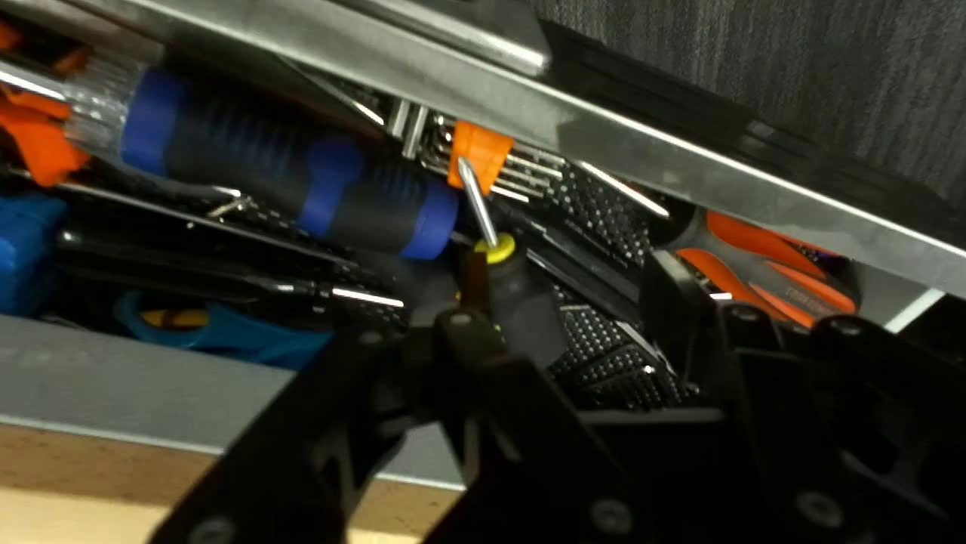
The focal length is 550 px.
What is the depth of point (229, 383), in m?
0.192
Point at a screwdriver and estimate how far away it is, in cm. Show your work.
Position in the image: (155, 123)
Opposite edges: (211, 184), (242, 100)
Apparent size = √((242 - 211)² + (184 - 100)²) = 90 px
Physical size ≈ 3.0 cm
Distance = focal length × physical size / apparent size = 550 × 3.0 / 90 = 18.3 cm
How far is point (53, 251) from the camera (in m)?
0.201
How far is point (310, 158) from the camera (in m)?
0.188
